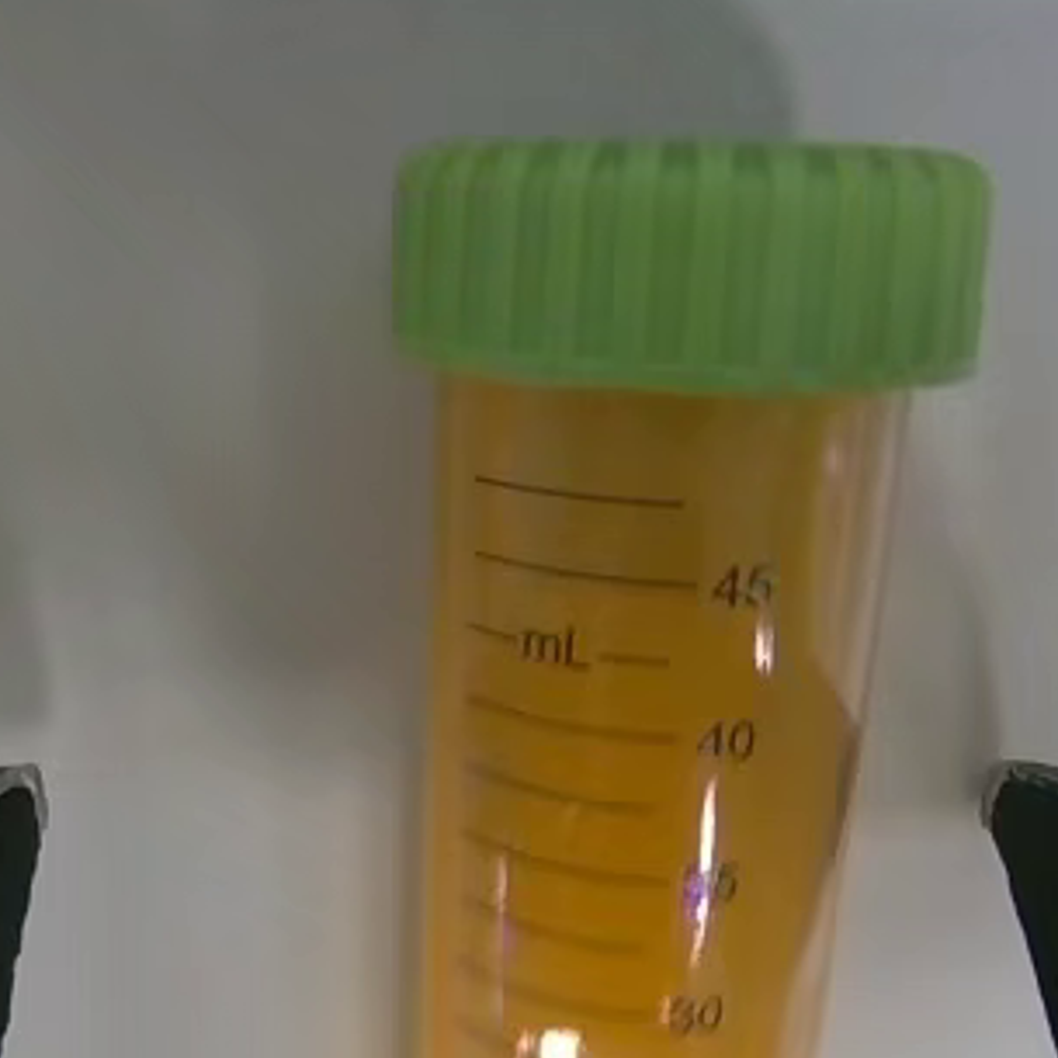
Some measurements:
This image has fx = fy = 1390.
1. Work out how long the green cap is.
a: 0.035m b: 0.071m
a
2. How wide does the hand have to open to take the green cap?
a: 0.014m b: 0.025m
a
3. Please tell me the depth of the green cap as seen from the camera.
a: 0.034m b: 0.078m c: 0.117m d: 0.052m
b
